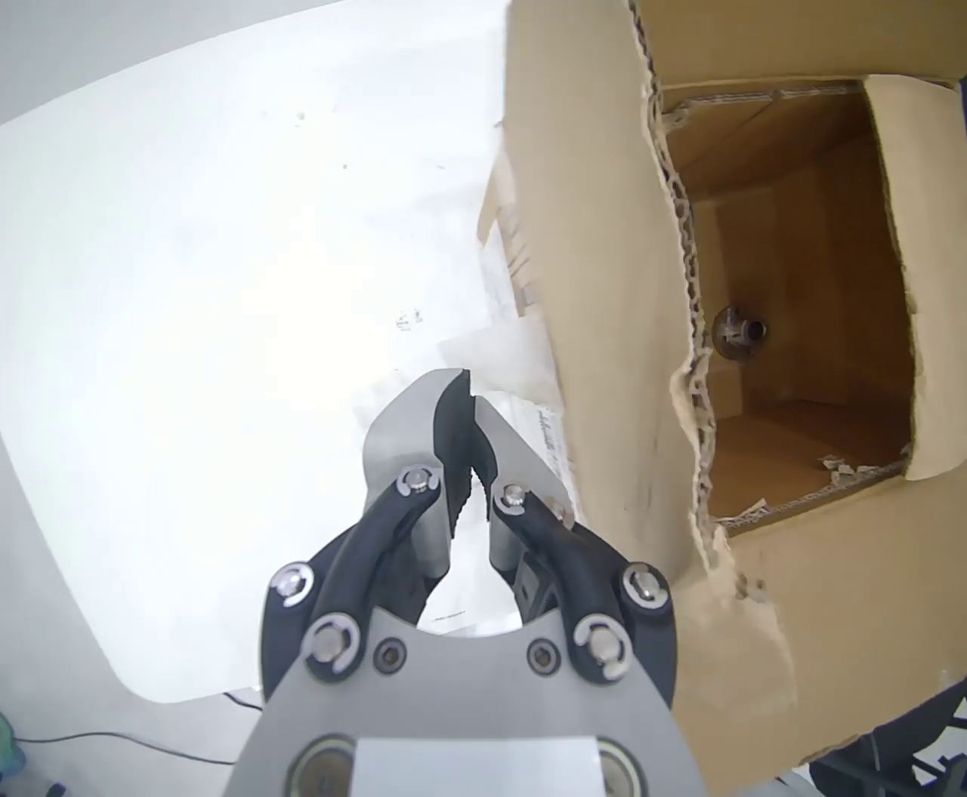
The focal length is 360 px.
Operator: width of the bottle cap, in m?
Robot: 0.048 meters
Operator: Quick one: depth of the bottle cap, in m?
Robot: 0.333 meters
